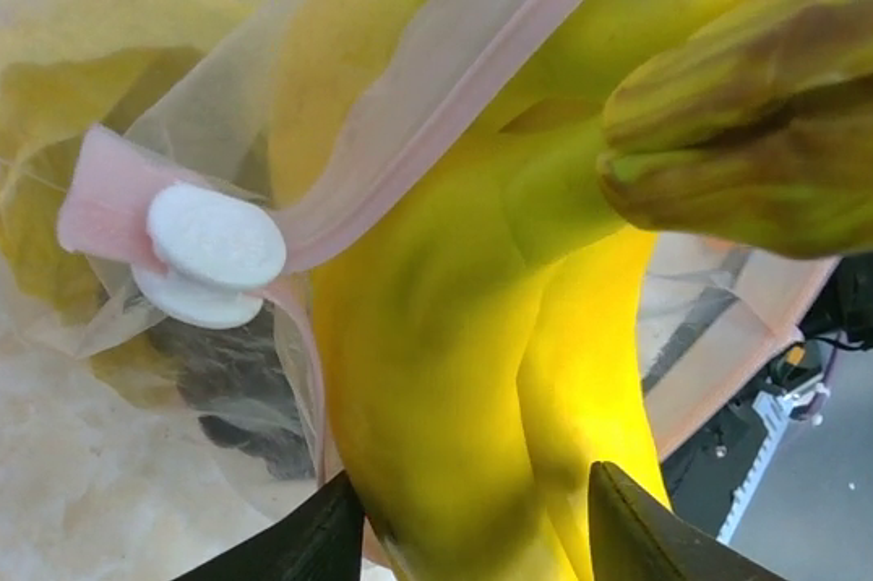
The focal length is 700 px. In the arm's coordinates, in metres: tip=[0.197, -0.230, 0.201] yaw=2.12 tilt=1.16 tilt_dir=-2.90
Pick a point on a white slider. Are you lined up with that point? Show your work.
White slider: at (213, 234)
Going straight down, the gripper lands at: (480, 480)
Error right in the image ≈ -0.063 m
Error up in the image ≈ 0.034 m
Image right, in the arm's axes = (cos(yaw), sin(yaw)) = (cos(2.12), sin(2.12)) = (-0.522, 0.853)
Image up, in the arm's axes = (-sin(yaw), cos(yaw)) = (-0.853, -0.522)
Move = error right × image right + error up × image up = -0.063 × (-0.522, 0.853) + 0.034 × (-0.853, -0.522) = (0.004, -0.071) m
Target = tip + move = (0.197, -0.230) + (0.004, -0.071) = (0.201, -0.301) m
Length of the move = √(0.004² + (-0.071)²) = 0.071 m
Lined up (within 0.02 m)? 0.071 ≥ 0.02, so no
